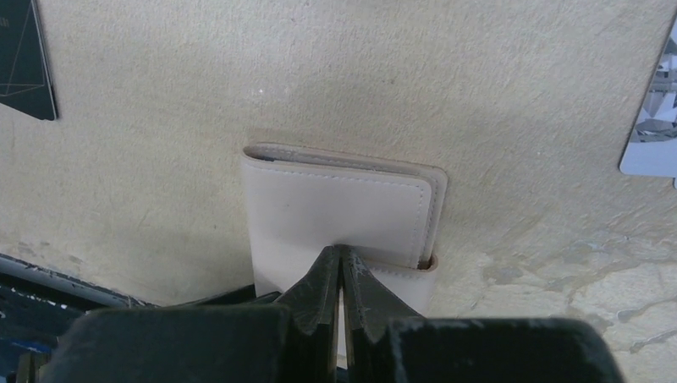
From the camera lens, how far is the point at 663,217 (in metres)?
0.13

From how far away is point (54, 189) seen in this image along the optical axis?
0.20 meters

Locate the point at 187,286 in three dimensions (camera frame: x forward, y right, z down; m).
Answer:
(0.211, -0.086, 0.054)

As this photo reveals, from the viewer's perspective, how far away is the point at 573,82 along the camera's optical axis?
113 millimetres

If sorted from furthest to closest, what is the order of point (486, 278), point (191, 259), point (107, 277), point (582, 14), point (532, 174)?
point (107, 277), point (191, 259), point (486, 278), point (532, 174), point (582, 14)

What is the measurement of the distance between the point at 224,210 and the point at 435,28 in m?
0.12

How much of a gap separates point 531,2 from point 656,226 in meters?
0.09

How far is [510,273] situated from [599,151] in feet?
0.20

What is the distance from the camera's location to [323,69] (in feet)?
0.42

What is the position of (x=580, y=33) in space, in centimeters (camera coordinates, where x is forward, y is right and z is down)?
(10.6, 7.1, -4.7)

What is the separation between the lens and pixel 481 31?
11.2 cm

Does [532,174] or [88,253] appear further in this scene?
[88,253]

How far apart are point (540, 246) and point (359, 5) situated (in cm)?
11.4

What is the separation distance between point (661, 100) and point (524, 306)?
0.319 feet

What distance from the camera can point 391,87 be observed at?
0.417ft

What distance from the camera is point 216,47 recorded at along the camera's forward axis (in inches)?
5.29

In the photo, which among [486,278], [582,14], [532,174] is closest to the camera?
[582,14]

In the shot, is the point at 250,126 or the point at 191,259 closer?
the point at 250,126

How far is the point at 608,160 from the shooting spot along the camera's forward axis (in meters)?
0.12

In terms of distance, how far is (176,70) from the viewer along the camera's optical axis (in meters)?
0.14

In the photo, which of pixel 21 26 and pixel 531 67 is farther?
pixel 21 26

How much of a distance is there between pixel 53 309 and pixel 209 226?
0.538 feet

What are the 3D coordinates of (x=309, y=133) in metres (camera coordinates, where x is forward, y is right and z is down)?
(0.143, -0.011, -0.023)
